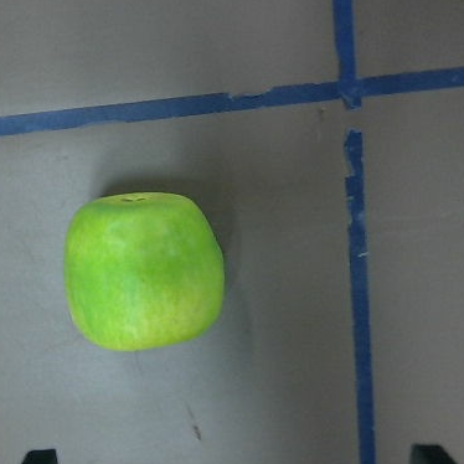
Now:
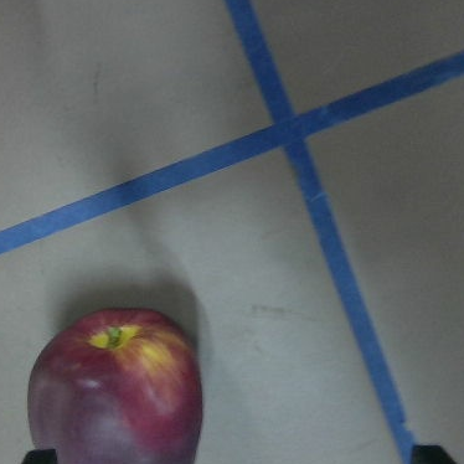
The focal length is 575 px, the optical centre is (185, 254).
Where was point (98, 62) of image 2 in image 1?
out of view
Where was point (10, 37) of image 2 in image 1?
out of view
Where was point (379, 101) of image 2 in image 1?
out of view
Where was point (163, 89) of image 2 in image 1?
out of view
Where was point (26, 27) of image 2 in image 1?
out of view
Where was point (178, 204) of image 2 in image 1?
out of view
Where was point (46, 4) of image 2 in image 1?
out of view
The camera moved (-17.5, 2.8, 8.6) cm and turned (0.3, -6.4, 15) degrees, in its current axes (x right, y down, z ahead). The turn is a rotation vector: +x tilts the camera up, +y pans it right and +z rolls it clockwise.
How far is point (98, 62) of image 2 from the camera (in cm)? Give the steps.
In image 1: out of view, so can't triangulate
Depth by eye ≈ 24.1 cm
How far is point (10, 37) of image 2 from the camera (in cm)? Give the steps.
In image 1: out of view, so can't triangulate
Depth by eye ≈ 24.0 cm
